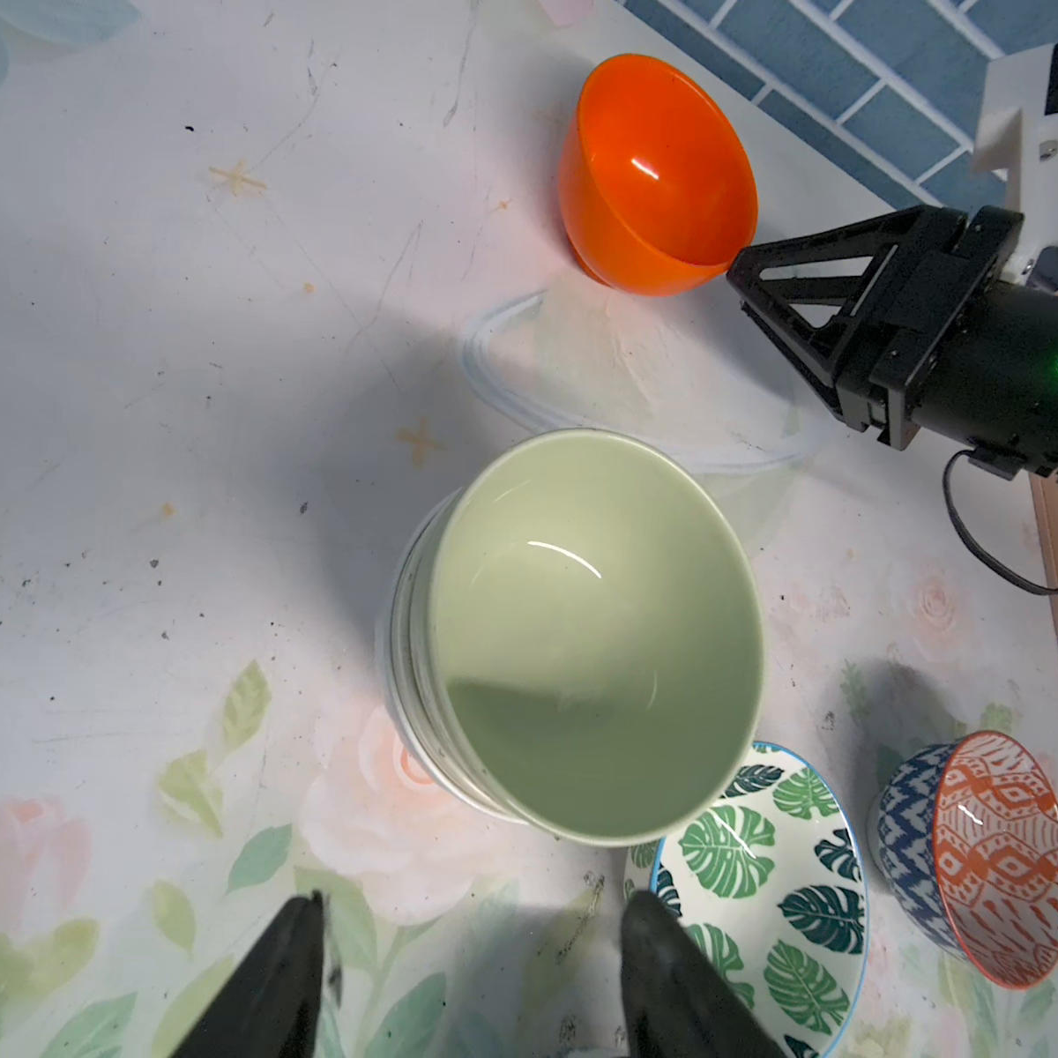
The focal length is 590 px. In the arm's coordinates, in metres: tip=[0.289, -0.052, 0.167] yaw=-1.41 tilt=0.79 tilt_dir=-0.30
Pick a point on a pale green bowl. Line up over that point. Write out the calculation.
Pale green bowl: pixel (587, 629)
Going straight down, the gripper lands at: (309, 784)
Gap right in the picture ≈ 0.090 m
Gap up in the picture ≈ 0.054 m
Picture right, in the arm's axes = (cos(yaw), sin(yaw)) = (cos(-1.41), sin(-1.41)) = (0.160, -0.987)
Picture up, in the arm's axes = (-sin(yaw), cos(yaw)) = (0.987, 0.160)
Move = gap right × picture right + gap up × picture up = 0.090 × (0.160, -0.987) + 0.054 × (0.987, 0.160) = (0.068, -0.080) m
Target = tip + move = (0.289, -0.052) + (0.068, -0.080) = (0.357, -0.132) m
Length of the move = √(0.068² + (-0.080)²) = 0.105 m
Already lined up (within 0.02 m)? 0.105 ≥ 0.02, so no
